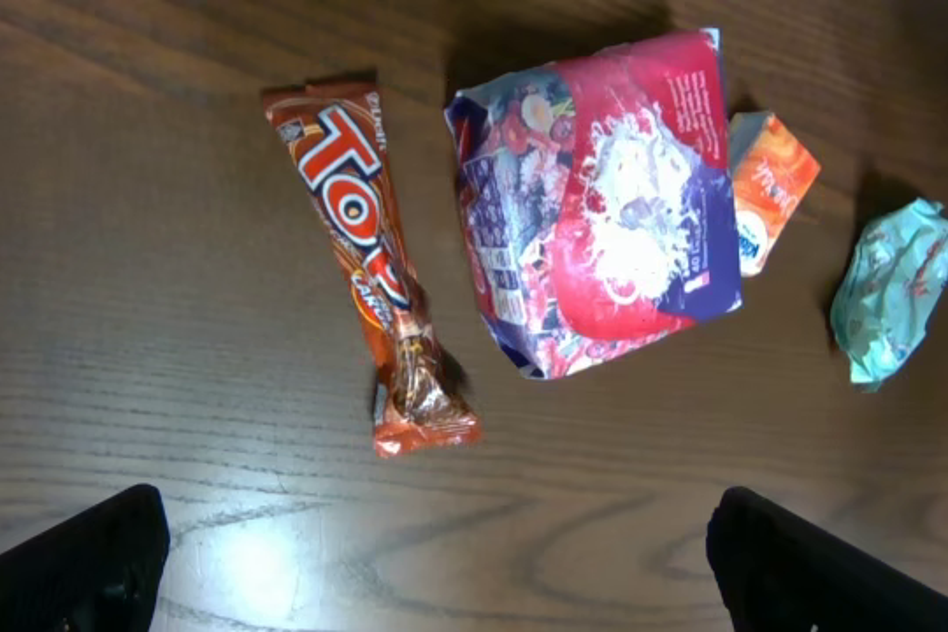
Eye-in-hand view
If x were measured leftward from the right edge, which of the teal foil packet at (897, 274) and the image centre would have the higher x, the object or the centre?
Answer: the centre
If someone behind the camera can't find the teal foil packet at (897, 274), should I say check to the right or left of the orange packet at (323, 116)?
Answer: right
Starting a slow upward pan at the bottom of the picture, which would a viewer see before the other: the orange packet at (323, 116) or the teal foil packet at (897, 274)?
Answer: the teal foil packet
